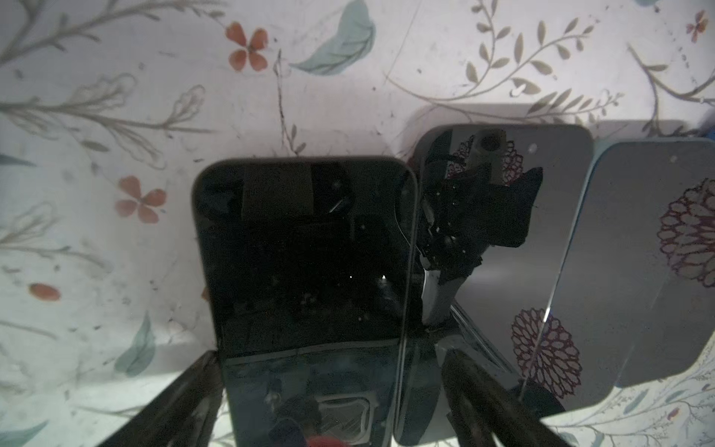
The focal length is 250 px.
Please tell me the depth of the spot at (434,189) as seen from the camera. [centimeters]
8.9 cm.
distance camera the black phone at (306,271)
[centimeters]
8.7 cm.
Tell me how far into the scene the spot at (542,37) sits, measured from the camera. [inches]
3.4 in.
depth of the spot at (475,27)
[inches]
3.2 in.
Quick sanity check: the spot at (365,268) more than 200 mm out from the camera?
No.
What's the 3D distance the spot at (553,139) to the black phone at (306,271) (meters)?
0.106 m.
